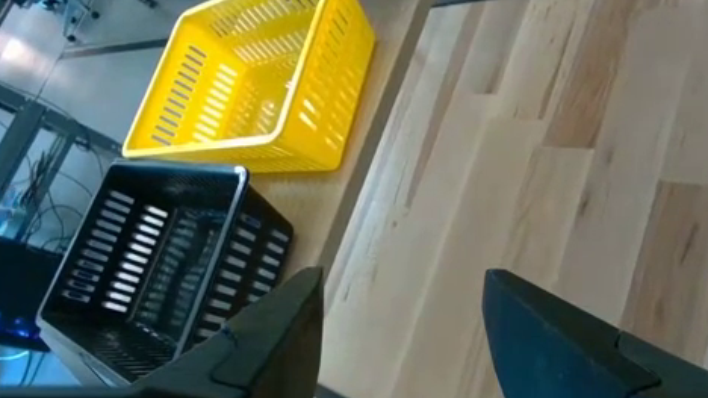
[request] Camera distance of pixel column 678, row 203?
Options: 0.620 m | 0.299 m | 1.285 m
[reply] 0.299 m
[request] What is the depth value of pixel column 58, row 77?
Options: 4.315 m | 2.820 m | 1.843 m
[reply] 4.315 m
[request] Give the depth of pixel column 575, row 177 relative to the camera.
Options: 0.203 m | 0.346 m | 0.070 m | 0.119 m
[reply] 0.346 m
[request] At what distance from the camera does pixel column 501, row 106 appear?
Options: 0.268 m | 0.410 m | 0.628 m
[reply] 0.410 m
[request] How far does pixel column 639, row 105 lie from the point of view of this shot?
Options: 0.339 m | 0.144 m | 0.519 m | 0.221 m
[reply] 0.339 m
